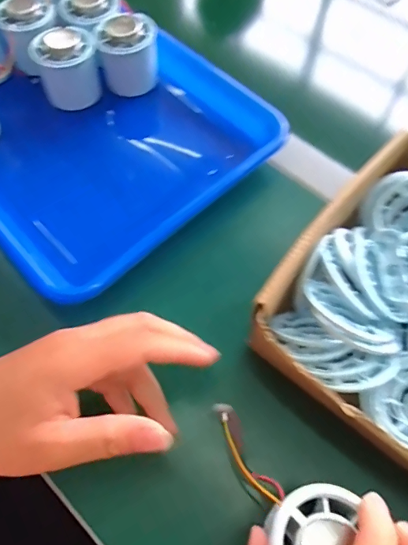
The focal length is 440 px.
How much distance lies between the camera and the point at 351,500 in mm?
231

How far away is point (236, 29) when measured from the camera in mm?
1198

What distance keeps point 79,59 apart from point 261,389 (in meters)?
0.316

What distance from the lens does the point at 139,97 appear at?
0.439m

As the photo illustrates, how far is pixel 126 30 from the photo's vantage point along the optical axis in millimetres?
383

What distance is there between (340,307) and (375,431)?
0.085 m

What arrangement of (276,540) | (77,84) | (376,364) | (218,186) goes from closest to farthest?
1. (276,540)
2. (376,364)
3. (218,186)
4. (77,84)

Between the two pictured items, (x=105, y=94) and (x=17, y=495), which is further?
(x=105, y=94)

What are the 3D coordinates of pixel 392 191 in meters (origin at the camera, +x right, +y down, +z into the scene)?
(0.135, -0.059, 0.323)

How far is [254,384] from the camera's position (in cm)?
33.6

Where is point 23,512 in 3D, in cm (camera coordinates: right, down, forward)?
(-14.9, 19.8, 36.6)

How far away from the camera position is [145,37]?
0.387m

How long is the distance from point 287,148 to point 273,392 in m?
0.197

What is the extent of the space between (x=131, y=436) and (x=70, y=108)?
1.055 feet

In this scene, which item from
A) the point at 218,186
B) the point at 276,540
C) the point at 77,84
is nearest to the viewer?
the point at 276,540

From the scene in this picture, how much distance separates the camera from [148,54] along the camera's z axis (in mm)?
398

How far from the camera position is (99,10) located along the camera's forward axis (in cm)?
40.5

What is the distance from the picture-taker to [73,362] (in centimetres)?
23.4

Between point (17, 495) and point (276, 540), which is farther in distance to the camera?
point (17, 495)

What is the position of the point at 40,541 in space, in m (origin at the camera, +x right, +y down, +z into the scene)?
(-0.136, 0.223, 0.370)

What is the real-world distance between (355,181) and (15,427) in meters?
0.254

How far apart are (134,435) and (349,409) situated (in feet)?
0.377

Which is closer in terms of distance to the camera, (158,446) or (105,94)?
(158,446)
